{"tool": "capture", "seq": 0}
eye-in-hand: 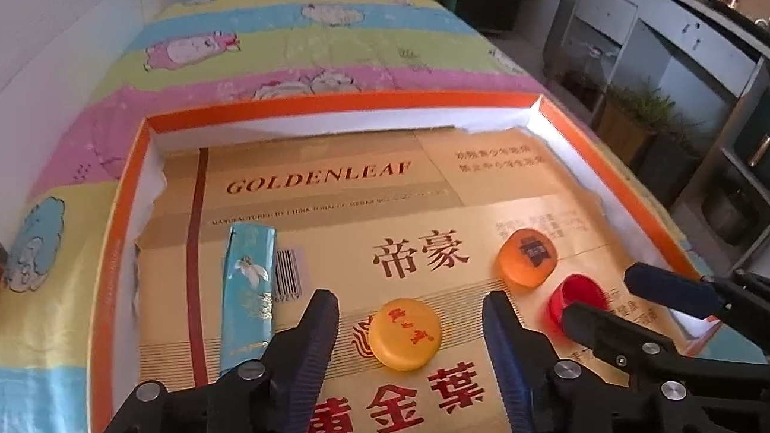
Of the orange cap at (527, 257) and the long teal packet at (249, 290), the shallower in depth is the long teal packet.
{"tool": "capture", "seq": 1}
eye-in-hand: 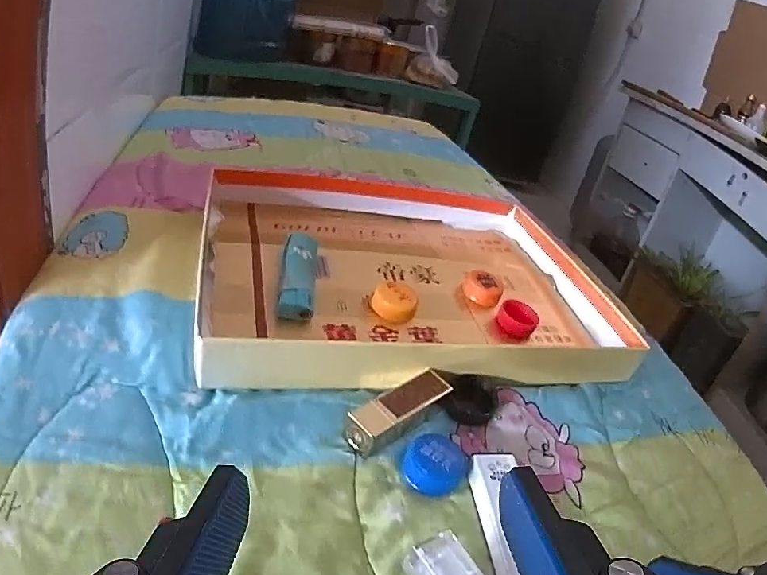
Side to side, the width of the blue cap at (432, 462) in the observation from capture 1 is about 3 cm.
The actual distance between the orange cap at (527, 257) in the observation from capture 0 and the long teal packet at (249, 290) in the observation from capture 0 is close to 13 cm.
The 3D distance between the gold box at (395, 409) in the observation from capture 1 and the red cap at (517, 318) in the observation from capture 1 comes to 16 cm.
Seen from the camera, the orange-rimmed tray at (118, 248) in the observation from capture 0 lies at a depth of 13 cm.
